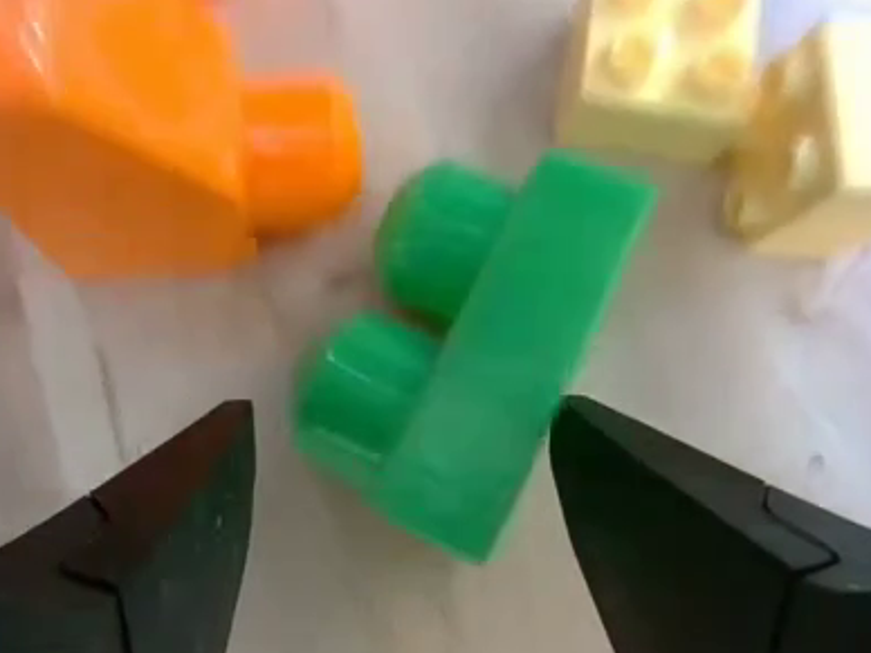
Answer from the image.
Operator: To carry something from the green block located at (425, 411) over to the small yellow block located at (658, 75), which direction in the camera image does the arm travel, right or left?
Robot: right
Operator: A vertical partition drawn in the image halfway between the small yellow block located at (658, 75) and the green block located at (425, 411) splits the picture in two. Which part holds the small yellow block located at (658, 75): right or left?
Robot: right
